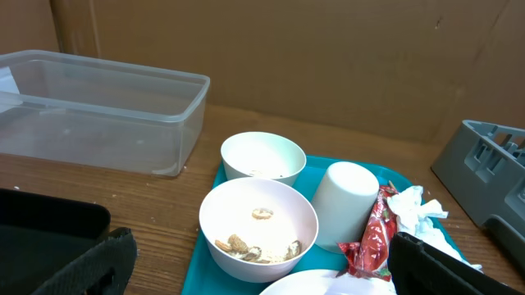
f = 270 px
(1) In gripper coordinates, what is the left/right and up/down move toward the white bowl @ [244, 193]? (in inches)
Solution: left by 0.8 inches, down by 4.4 inches
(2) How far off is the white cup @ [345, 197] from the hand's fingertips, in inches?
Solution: 8.0 inches
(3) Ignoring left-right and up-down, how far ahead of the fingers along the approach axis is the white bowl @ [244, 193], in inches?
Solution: 7.3 inches
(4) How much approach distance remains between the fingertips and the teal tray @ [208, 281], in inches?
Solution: 3.9 inches
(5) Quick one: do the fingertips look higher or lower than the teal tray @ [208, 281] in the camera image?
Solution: higher
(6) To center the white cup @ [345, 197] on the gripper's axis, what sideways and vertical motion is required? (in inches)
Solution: right by 3.4 inches, down by 3.8 inches
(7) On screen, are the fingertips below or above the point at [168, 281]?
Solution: above
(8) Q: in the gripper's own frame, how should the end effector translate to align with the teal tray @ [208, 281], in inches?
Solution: left by 2.0 inches, down by 5.9 inches
